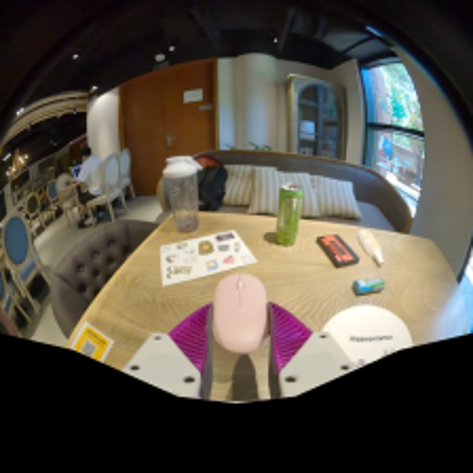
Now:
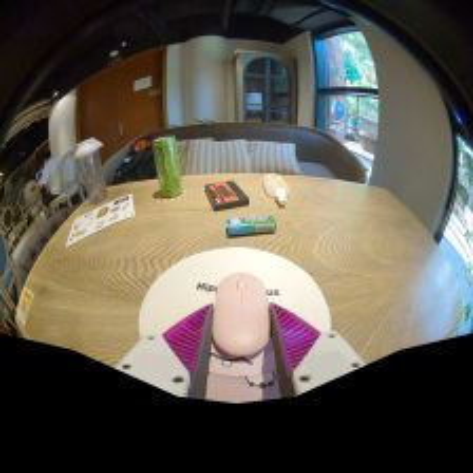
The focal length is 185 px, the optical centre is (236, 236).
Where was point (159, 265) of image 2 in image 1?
[313, 322]
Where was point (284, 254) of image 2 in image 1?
[390, 309]
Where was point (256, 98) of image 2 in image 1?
[309, 127]
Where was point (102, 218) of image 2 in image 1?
[209, 257]
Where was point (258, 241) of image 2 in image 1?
[374, 299]
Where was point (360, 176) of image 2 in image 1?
[408, 221]
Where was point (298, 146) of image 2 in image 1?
[355, 185]
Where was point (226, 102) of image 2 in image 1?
[279, 127]
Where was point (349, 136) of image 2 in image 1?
[396, 175]
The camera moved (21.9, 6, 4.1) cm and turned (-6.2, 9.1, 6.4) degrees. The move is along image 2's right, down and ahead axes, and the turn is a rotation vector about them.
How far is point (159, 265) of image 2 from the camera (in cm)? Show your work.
Match in image 1: (313, 322)
Lens distortion: too large to triangulate
Depth by eye ≈ 26.4 cm
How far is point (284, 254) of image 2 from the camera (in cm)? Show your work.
Match in image 1: (390, 309)
Lens distortion: too large to triangulate
Depth by eye ≈ 28.1 cm
